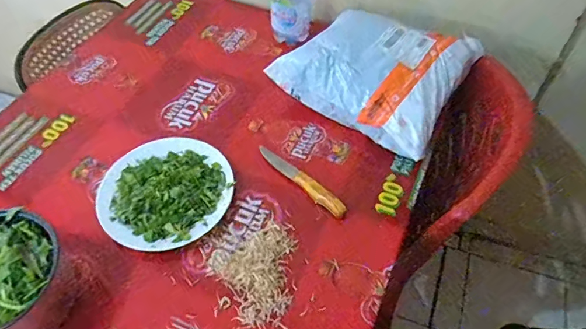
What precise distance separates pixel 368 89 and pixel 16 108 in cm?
68.8

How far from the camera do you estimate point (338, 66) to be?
30.63 inches

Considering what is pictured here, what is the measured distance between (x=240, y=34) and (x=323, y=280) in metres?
0.608

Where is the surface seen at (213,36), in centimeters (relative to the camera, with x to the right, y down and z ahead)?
(-18.3, -29.5, 99.4)

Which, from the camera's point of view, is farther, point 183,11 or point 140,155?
point 183,11

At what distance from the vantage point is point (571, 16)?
0.816 meters

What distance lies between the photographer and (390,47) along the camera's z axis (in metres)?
0.793

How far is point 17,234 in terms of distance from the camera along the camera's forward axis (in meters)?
0.588

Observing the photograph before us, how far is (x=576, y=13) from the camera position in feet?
2.651

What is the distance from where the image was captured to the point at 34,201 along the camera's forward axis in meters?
0.736

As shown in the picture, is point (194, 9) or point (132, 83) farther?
point (194, 9)

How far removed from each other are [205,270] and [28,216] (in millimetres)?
256

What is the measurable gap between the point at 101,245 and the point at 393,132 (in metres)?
0.514

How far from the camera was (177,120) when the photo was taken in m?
0.835

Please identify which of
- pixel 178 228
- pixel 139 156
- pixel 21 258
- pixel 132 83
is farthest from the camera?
pixel 132 83

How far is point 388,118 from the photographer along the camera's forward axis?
74.6cm

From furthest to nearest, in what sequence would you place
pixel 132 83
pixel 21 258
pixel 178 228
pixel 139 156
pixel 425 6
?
pixel 425 6
pixel 132 83
pixel 139 156
pixel 178 228
pixel 21 258

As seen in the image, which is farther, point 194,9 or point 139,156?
point 194,9

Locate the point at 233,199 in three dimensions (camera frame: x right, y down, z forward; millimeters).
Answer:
(-99, 57, 715)

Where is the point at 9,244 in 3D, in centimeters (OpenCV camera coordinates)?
(-37.2, 10.4, 56.2)

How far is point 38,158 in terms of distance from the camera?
78.4 cm

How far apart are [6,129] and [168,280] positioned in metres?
0.466

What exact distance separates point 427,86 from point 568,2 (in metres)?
0.309
